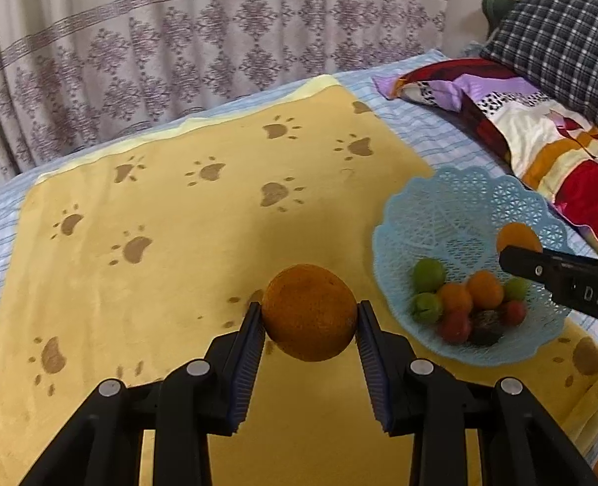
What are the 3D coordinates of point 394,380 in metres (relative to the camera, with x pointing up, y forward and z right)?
(-0.038, 0.075, 0.026)

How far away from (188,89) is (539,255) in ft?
2.970

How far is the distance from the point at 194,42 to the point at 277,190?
60.3 centimetres

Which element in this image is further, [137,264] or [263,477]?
[137,264]

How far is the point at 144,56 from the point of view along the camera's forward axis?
0.591m

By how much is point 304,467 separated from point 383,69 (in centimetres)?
75.3

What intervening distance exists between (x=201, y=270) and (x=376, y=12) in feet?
3.313

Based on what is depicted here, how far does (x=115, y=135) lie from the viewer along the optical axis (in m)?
0.749

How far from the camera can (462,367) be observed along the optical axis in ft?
0.726

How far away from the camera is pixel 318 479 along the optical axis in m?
0.177

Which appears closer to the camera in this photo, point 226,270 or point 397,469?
point 397,469

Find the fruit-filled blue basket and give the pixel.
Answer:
[465, 206]

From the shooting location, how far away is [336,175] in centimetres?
40.0

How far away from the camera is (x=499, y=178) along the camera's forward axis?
282mm

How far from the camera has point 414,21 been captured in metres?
0.868

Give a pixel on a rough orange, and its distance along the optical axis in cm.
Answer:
(309, 311), 10.3 cm

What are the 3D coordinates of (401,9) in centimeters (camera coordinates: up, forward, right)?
(84.2, 82.0, 36.2)

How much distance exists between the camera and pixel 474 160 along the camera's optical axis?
0.418 m

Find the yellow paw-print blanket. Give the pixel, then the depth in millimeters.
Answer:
(164, 252), 333 millimeters

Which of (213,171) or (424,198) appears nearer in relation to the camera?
(424,198)
